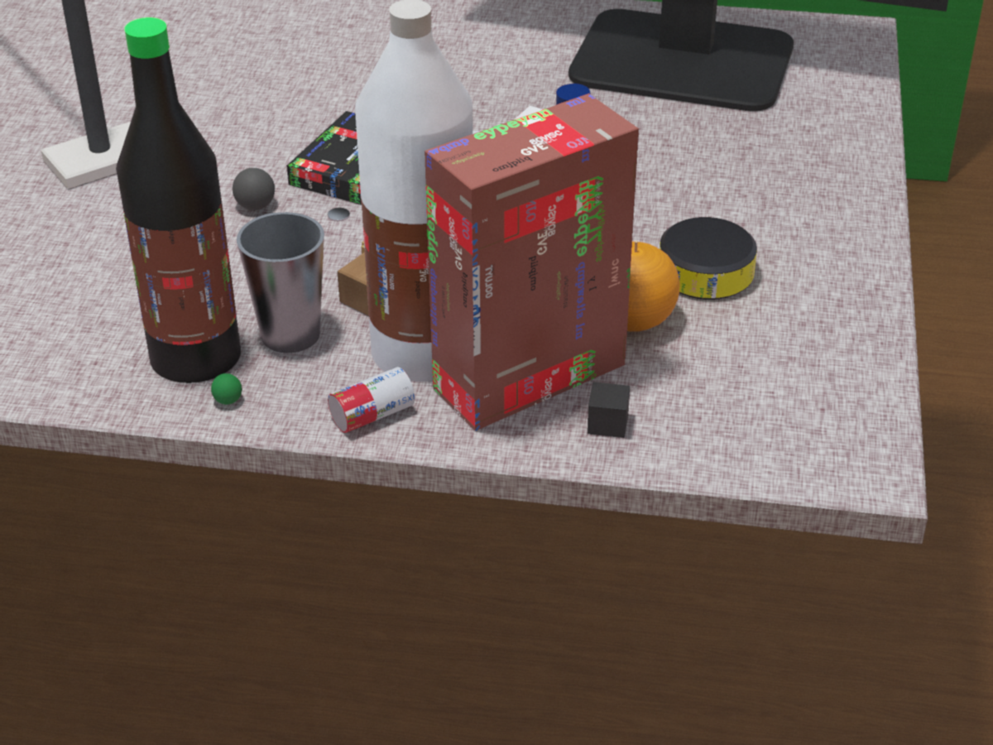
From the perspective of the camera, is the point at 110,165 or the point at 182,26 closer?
the point at 110,165

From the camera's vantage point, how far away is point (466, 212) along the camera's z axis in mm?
1168

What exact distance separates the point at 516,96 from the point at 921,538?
2.270 ft

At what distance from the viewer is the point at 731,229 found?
1.448m

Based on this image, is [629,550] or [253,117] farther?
[629,550]

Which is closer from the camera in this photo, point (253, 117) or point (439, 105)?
point (439, 105)

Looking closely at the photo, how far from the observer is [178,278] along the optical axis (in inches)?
50.14

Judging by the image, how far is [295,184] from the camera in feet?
5.133

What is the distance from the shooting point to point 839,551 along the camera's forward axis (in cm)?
223.7

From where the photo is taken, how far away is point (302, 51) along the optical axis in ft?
5.829

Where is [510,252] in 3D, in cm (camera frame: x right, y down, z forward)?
(1.1, -8.9, 120.6)

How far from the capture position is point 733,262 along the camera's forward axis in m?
1.409

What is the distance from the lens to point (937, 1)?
5.344ft

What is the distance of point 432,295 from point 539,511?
1.069 m

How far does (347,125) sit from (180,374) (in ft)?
1.263

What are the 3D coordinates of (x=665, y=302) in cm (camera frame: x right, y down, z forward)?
(14.0, -5.8, 135.5)

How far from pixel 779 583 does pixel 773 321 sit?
86.6 cm
